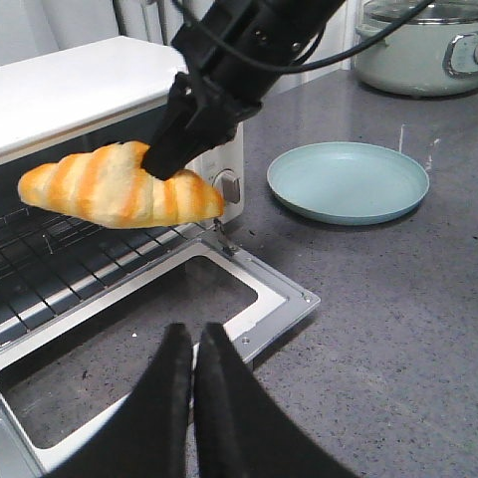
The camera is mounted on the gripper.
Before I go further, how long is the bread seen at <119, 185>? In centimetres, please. 15.3 cm.
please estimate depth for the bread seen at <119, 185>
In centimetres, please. 36.6 cm.
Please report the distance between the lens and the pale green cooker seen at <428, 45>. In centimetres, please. 82.7 cm.
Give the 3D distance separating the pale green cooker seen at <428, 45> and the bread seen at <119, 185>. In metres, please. 0.693 m.
